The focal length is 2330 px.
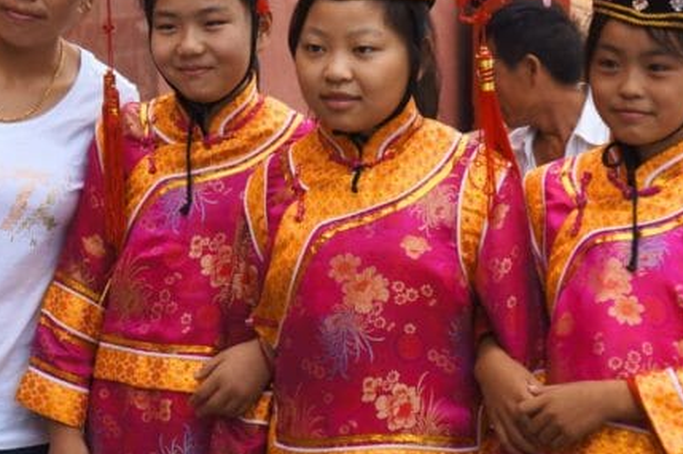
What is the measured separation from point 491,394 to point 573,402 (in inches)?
5.6

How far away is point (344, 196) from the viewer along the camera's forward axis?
3.68 meters

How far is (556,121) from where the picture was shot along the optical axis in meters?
5.56

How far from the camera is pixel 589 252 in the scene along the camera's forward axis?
11.8ft

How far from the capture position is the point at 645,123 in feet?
11.7

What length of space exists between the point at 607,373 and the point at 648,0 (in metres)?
0.58

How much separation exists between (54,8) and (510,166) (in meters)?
0.83

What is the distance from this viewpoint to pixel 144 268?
387cm

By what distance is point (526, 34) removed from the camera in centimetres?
553

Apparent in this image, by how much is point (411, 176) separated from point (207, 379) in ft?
1.55

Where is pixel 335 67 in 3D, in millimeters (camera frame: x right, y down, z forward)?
(-10, -247, 3623)

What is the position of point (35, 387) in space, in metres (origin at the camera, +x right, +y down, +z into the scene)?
(-0.51, 0.27, 3.89)

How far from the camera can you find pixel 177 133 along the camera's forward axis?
394cm

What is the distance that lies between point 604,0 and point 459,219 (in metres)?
0.41

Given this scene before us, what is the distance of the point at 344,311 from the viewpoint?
3.61 m

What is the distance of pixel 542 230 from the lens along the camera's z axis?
3.69 m

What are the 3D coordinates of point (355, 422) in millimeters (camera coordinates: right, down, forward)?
(22, 303, 3599)

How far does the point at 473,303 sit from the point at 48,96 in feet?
2.91
